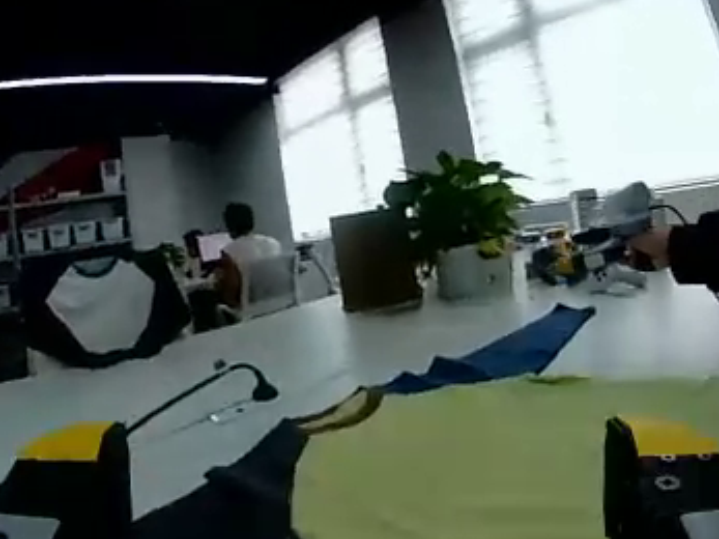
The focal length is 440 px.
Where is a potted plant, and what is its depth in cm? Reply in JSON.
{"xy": [461, 206], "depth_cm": 106.3}
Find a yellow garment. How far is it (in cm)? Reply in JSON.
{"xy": [450, 508], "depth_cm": 27.3}
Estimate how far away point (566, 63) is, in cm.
231.0
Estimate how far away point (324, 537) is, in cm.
25.3
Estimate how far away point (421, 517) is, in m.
0.269
